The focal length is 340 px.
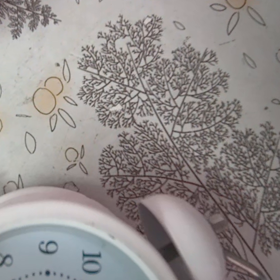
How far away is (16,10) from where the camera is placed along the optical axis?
0.142m

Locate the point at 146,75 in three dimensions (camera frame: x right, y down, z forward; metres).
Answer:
(0.001, -0.026, 0.152)

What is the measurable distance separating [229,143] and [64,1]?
92 millimetres

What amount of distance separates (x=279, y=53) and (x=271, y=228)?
2.77 inches

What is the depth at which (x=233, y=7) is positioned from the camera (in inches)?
6.60

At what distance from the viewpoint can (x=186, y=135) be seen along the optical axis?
0.152 metres

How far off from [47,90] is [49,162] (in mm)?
29

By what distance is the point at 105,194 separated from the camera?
0.140 metres

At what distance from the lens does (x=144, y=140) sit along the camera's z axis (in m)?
0.148

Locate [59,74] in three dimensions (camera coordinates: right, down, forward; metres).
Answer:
(-0.036, -0.027, 0.142)

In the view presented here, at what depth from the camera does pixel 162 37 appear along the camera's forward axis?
157 mm

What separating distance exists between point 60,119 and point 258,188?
85 mm

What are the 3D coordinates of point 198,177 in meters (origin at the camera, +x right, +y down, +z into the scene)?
(0.022, 0.014, 0.151)

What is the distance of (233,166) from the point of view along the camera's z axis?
155 millimetres

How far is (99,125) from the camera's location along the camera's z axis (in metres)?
0.144

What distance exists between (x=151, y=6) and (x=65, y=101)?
0.057 metres

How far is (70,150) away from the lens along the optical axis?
0.139 meters
